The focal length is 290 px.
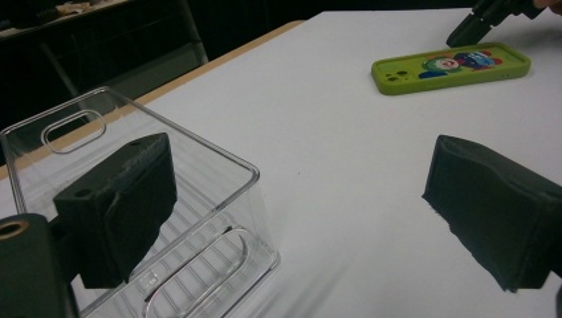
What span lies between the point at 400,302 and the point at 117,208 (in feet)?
0.486

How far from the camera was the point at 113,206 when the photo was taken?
2.54 inches

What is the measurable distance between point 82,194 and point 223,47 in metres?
2.606

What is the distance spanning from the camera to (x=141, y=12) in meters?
1.579

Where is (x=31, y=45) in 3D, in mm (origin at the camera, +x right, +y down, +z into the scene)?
(-761, -346, 870)

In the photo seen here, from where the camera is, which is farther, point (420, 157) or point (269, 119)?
point (269, 119)

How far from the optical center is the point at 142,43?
163.1 cm

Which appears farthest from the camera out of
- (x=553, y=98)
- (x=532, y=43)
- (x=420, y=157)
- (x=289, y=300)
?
(x=532, y=43)

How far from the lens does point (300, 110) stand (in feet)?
1.095

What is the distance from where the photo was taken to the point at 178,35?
5.768ft

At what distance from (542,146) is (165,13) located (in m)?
1.890

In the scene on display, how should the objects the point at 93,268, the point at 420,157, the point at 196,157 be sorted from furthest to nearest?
the point at 420,157 → the point at 196,157 → the point at 93,268

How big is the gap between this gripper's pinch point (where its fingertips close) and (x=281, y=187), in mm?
130

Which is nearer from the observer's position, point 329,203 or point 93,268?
point 93,268

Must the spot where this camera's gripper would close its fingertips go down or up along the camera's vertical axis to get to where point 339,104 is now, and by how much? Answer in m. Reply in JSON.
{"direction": "up", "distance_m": 0.065}

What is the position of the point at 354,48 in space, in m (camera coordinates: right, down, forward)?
(0.117, -0.177, 0.457)

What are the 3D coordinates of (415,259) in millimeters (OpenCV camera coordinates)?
(80, 59, 169)

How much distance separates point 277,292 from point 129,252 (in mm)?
119

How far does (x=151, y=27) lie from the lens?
5.374ft

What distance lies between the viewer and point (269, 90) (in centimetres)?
39.1

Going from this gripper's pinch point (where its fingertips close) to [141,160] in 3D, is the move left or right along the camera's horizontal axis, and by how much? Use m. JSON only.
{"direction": "left", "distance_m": 0.048}

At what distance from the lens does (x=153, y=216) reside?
3.18 inches

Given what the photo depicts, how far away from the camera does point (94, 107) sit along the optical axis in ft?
0.983

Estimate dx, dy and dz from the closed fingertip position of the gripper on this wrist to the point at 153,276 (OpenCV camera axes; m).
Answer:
(-0.060, 0.044, 0.001)

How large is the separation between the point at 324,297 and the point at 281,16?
153.1 cm

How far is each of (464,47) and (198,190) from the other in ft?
1.180

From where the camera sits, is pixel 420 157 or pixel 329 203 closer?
pixel 329 203
